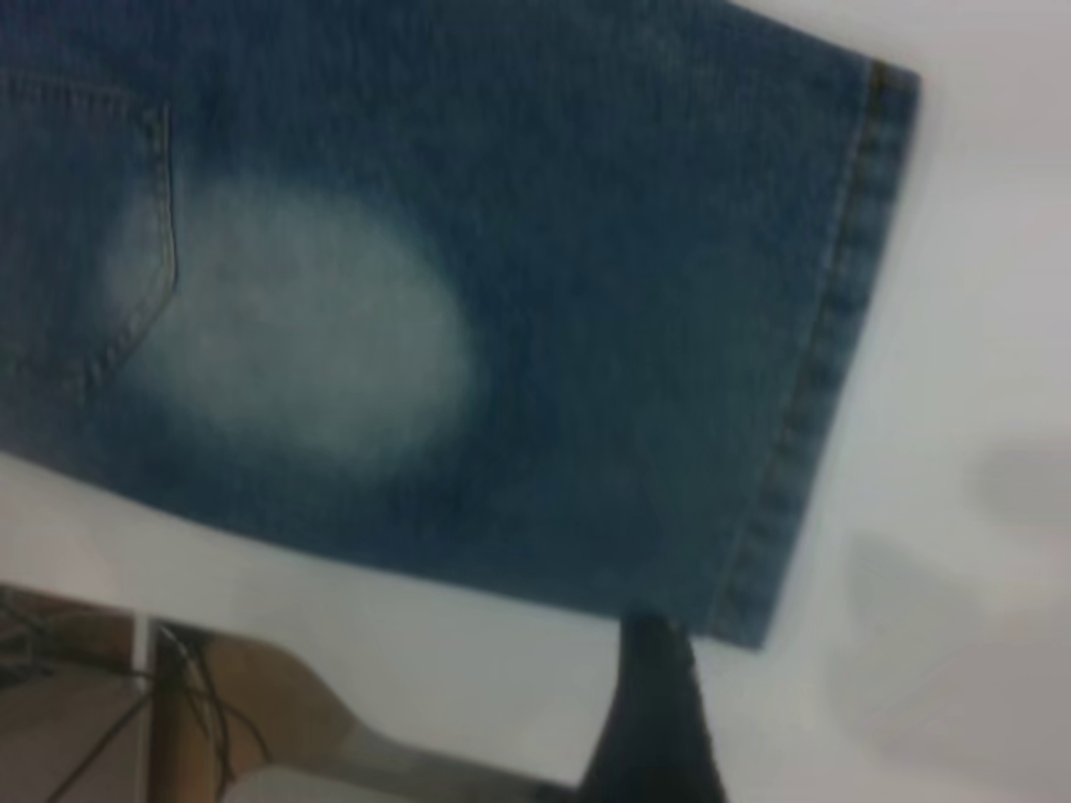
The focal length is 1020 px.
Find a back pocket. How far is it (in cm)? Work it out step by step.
Pixel: (87, 243)
Edges: (87, 87), (87, 398)
Size in the image = 398 - 87 = 311 px
Physical size ≈ 12.5 cm
Distance = focal length × physical size / size in the image = 1020 × 12.5 / 311 = 41.0 cm
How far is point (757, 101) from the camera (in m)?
0.34
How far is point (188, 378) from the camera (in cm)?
39.5
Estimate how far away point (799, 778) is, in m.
0.33
